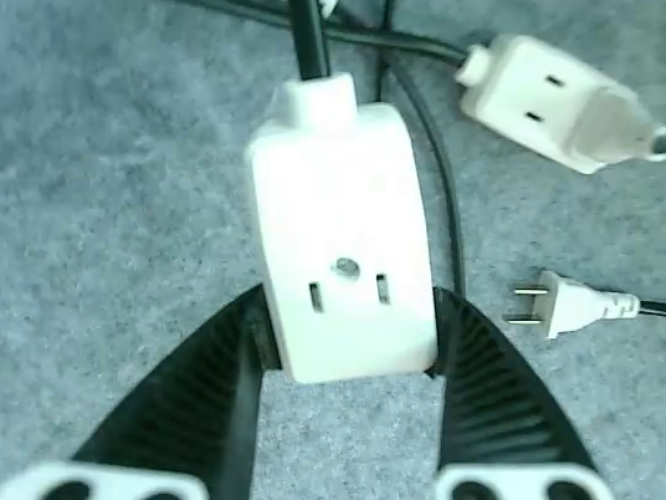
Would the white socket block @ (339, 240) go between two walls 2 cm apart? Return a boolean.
false
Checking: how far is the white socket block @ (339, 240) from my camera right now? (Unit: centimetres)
The white socket block @ (339, 240) sits about 10.3 cm away.
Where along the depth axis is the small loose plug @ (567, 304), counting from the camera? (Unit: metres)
The depth is 0.209 m.
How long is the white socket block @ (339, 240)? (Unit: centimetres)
About 5.8 cm.
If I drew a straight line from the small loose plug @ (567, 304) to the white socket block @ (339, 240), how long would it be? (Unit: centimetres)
roughly 13.8 cm
